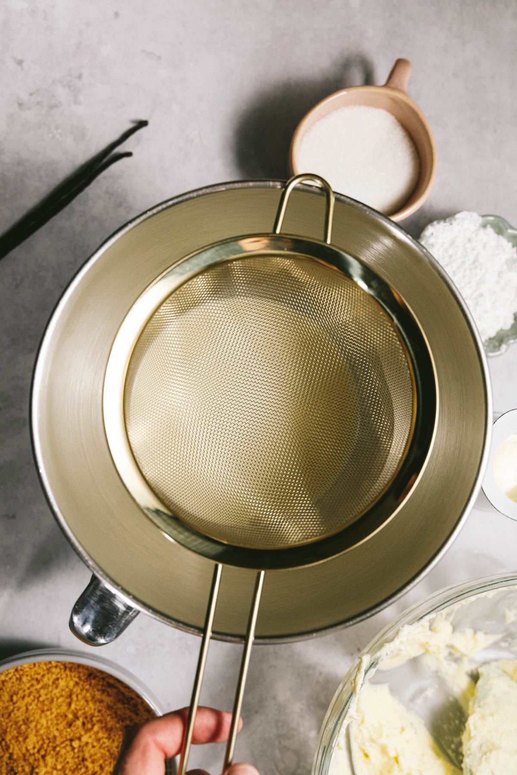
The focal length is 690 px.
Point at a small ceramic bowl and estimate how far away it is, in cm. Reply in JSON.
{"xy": [401, 113], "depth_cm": 42.6}
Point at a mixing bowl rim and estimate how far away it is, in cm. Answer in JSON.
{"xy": [76, 282], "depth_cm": 31.6}
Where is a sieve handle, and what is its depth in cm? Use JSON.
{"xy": [244, 670], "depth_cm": 28.3}
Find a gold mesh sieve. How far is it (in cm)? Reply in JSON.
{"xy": [268, 402], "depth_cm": 33.6}
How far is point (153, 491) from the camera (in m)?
0.345
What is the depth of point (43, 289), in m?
0.444
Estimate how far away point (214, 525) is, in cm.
34.6
